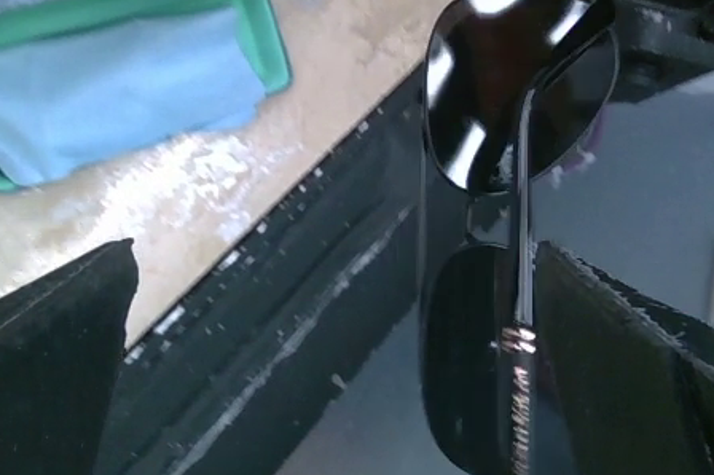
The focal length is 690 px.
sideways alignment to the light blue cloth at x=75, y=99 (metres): left 0.128
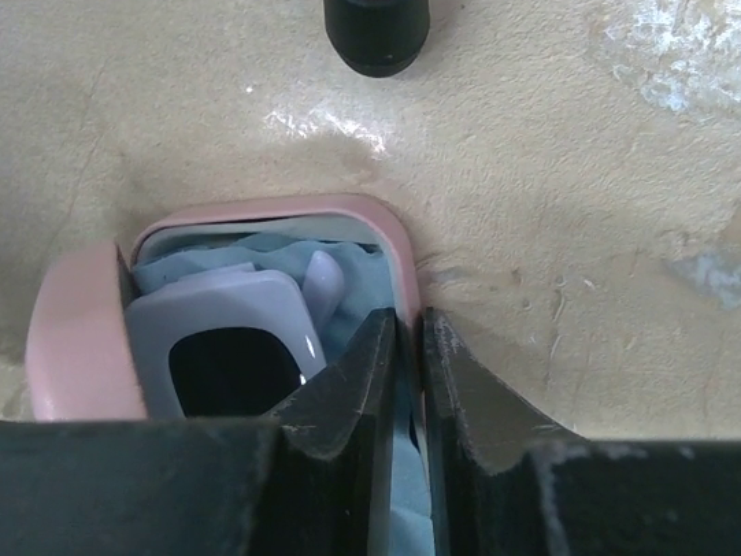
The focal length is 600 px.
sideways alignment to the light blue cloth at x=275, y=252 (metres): left 0.031
